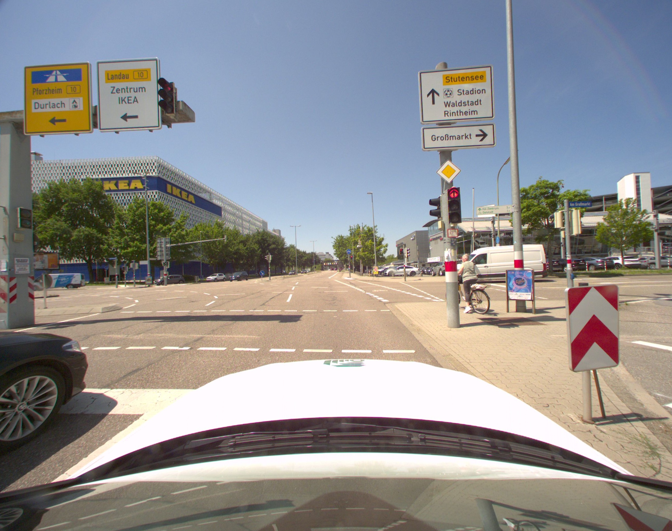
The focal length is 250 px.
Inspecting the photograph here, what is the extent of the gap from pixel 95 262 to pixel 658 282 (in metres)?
77.8

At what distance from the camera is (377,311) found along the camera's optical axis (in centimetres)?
831

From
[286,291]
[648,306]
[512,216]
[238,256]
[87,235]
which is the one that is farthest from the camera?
[238,256]

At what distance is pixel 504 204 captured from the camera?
25.2ft

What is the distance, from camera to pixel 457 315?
7190mm

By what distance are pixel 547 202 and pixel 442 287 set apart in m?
12.0

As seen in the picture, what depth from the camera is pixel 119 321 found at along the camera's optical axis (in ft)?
24.3

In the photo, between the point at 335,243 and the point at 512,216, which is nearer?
the point at 512,216

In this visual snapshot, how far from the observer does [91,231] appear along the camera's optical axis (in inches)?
1685

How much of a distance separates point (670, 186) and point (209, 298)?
126565 mm

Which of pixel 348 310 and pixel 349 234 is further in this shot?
pixel 349 234

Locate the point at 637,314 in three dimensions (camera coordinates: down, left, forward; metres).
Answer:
(1.31, -7.75, 6.57)

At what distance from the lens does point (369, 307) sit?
351 inches

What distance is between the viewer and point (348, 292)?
1423 cm

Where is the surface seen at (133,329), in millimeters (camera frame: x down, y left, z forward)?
(1633, 5182, 6303)

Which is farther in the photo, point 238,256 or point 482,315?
point 238,256

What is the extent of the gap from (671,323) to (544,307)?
2540mm

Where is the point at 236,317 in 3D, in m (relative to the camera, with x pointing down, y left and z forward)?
(1.59, 3.17, 7.62)

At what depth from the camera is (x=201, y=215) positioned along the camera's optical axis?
3045 inches

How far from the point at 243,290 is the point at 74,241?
44552 millimetres

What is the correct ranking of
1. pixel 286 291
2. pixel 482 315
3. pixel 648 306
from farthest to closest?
pixel 286 291 > pixel 648 306 > pixel 482 315

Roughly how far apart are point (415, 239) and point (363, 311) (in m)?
71.4

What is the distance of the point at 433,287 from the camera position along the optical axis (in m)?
15.6
